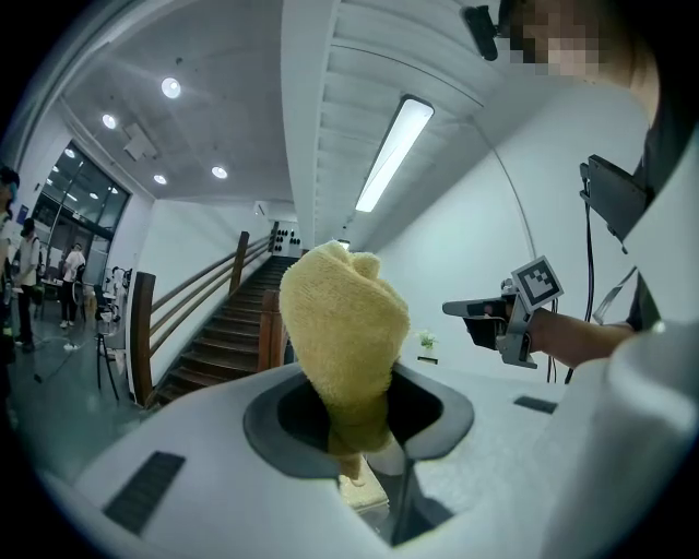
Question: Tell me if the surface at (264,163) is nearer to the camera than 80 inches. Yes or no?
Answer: no

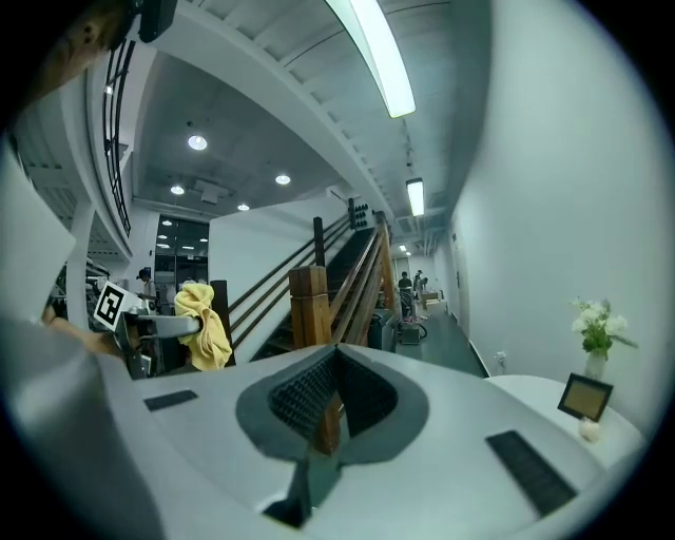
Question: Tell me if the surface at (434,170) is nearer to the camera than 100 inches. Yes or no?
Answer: yes

